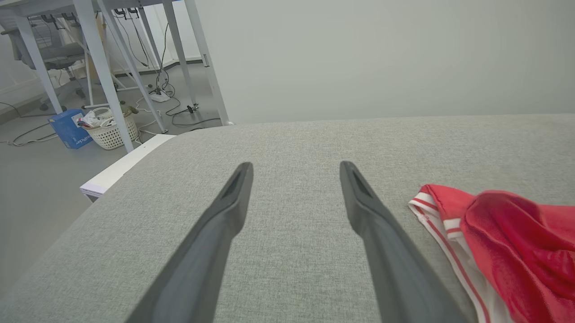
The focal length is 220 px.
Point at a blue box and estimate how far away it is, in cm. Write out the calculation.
Position in the image: (68, 132)
Edges: (63, 112), (80, 147)
Size in the image = √((80 − 63)² + (147 − 112)²) = 39 px
True size ≈ 22.7 cm
Depth = focal length × true size / size in the image = 220 × 22.7 / 39 = 128.1 cm
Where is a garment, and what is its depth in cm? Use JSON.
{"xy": [507, 242], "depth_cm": 14.3}
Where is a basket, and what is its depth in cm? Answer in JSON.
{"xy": [110, 132], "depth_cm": 119.1}
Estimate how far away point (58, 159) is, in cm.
130.4
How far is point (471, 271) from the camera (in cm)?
16.4
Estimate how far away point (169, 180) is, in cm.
31.6
